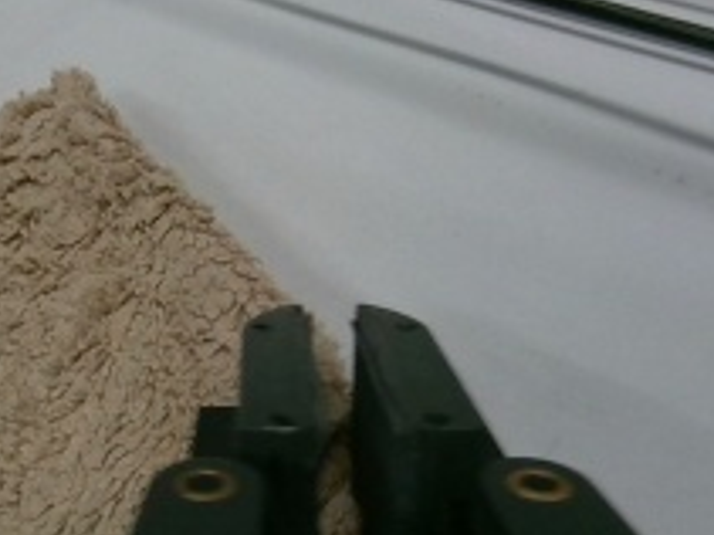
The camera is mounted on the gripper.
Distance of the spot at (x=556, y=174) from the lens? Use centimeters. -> 16.1 cm
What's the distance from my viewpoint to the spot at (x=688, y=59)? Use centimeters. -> 17.7 cm
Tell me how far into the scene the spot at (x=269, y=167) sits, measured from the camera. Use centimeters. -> 17.0 cm
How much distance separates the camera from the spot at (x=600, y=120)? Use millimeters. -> 169 mm
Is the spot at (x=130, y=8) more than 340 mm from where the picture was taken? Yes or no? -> No
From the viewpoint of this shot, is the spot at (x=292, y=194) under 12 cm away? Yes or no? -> No
